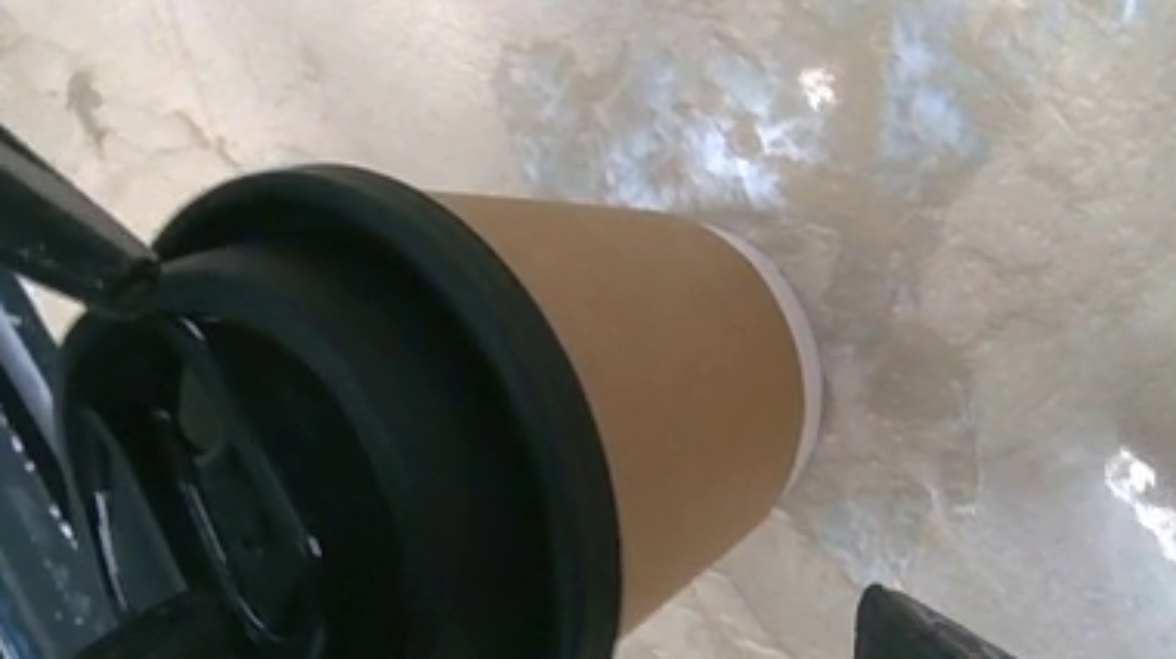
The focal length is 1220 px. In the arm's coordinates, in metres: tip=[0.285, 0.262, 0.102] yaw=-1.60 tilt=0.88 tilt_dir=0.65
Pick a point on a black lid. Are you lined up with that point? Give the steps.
Black lid: pixel (341, 434)
Going straight down, the gripper lands at: (536, 616)
Gap right in the picture ≈ -0.008 m
Gap up in the picture ≈ 0.026 m
Picture right, in the arm's axes = (cos(yaw), sin(yaw)) = (cos(-1.60), sin(-1.60)) = (-0.029, -1.000)
Picture up, in the arm's axes = (-sin(yaw), cos(yaw)) = (1.000, -0.029)
Move = gap right * picture right + gap up * picture up = -0.008 * (-0.029, -1.000) + 0.026 * (1.000, -0.029) = (0.026, 0.007) m
New position = tip + move = (0.285, 0.262) + (0.026, 0.007) = (0.311, 0.269) m
Distance to move = sqrt(0.026^2 + 0.007^2) = 0.027 m
Lined up (within 0.02 m)? 0.027 >= 0.02, so no
